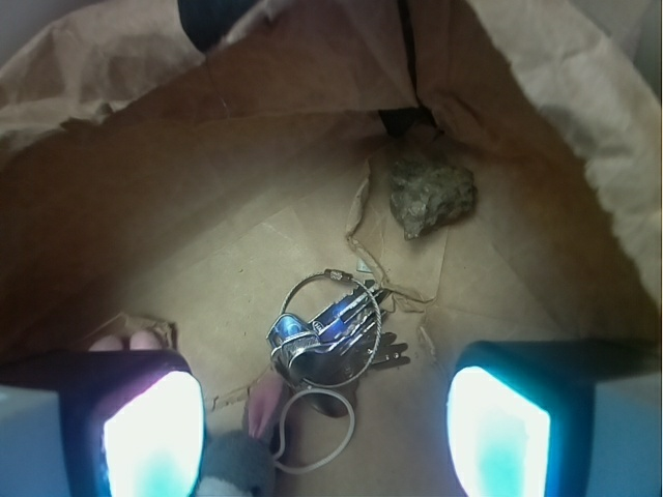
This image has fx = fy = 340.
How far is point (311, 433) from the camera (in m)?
0.14
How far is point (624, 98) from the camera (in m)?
0.05
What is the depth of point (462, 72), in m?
0.08
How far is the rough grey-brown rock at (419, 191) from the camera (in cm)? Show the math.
True size ~ 3.4 cm
Opposite edges: (390, 205), (468, 169)
Size in pixels = sqrt((468 - 390)**2 + (205 - 169)**2) = 86 px
Distance from the camera = focal length * true size / size in pixels = 340 * 3.4 / 86 = 13.4 cm
